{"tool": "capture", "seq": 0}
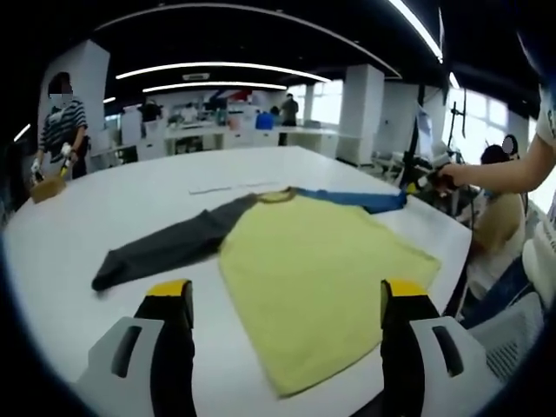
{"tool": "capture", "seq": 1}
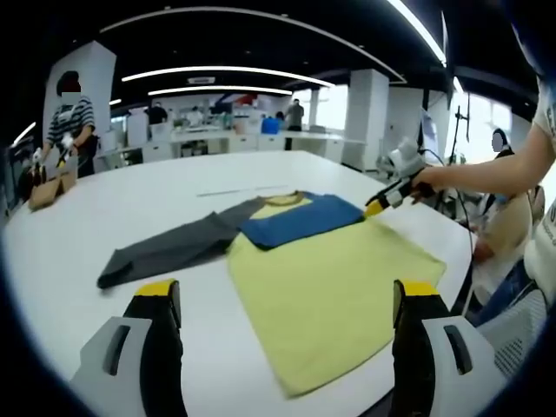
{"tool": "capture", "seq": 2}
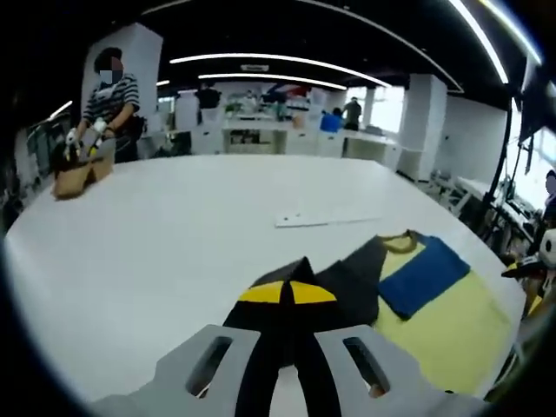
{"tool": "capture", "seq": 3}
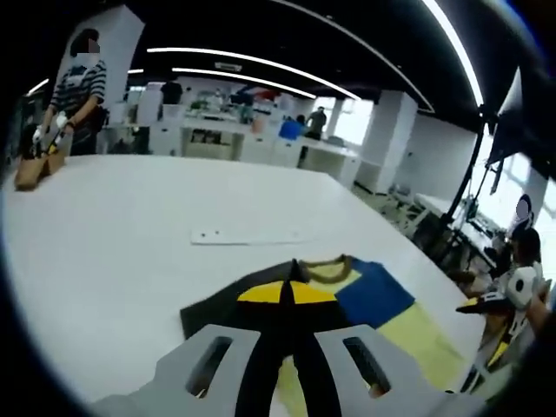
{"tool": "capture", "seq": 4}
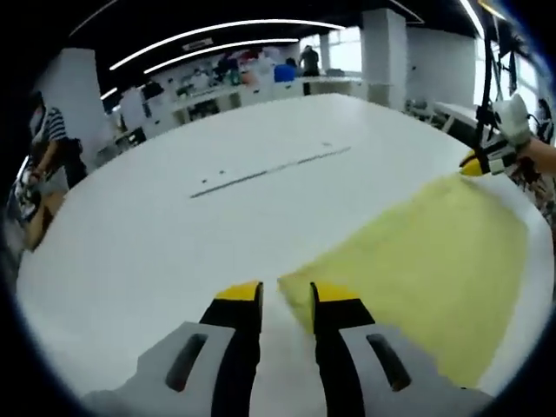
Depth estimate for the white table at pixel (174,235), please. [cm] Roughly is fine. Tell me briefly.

About 20 centimeters from the camera.

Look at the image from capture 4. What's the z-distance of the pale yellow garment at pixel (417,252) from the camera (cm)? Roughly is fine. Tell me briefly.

It's roughly 15 centimeters from the lens.

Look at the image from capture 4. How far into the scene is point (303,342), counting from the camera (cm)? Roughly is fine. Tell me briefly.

Depth: 11 centimeters.

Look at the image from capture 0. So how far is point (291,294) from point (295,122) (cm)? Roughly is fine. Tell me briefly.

I'd say 467 centimeters.

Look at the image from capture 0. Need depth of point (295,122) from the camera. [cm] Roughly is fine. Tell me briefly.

Roughly 434 centimeters.

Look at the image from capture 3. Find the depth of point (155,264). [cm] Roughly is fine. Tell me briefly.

It's about 26 centimeters away.

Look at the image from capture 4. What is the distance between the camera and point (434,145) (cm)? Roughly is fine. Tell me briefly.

33 centimeters, roughly.

